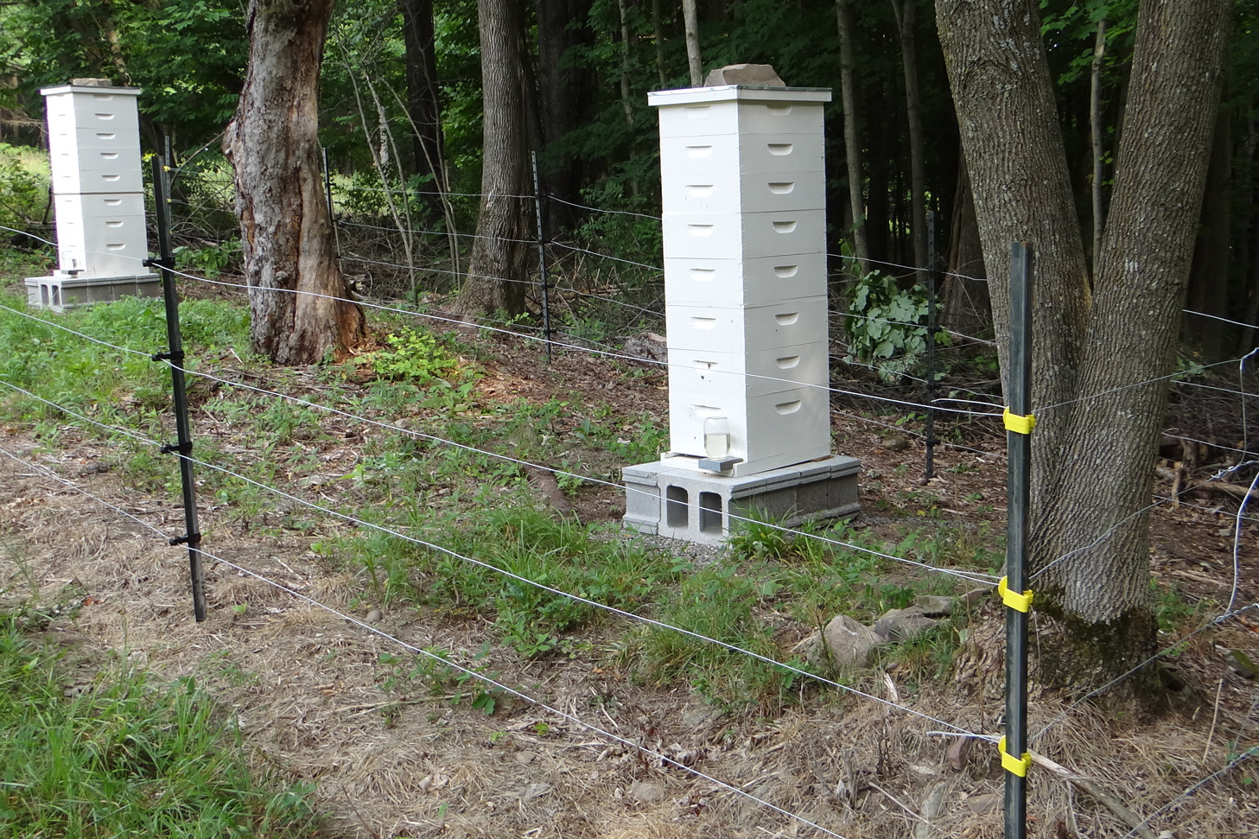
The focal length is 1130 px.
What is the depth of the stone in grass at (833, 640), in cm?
379.3
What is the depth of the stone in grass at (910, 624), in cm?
380.1
